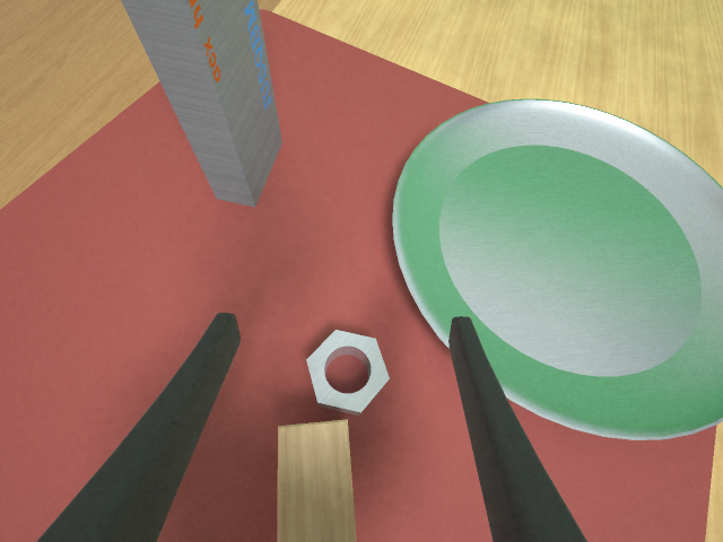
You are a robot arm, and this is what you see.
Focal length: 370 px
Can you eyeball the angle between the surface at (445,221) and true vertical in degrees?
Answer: 90
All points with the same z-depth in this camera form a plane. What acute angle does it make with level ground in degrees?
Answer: 26
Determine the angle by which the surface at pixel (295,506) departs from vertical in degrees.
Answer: 90
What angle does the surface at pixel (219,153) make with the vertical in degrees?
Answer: 0
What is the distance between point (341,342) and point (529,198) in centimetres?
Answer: 14.8
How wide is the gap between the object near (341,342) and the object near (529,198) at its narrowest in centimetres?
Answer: 2.6
